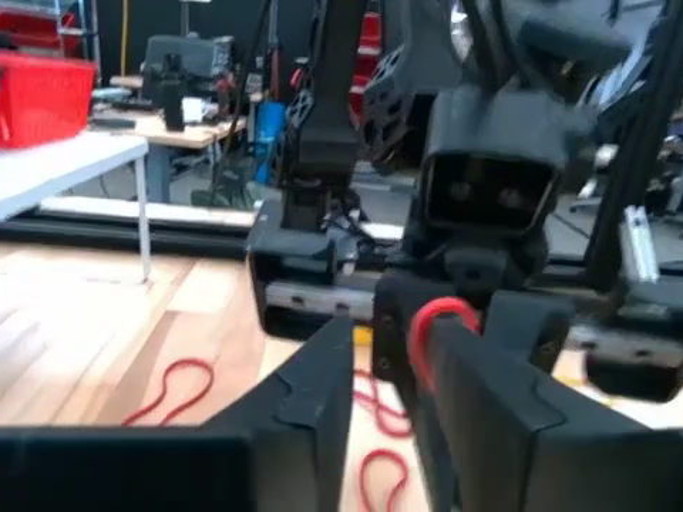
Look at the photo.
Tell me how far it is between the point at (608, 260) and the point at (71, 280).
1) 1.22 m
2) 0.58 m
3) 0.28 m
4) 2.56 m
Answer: 2) 0.58 m
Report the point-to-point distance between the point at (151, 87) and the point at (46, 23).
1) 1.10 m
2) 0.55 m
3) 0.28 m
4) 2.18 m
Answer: 4) 2.18 m
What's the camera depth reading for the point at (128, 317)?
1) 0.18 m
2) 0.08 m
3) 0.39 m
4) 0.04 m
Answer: 3) 0.39 m
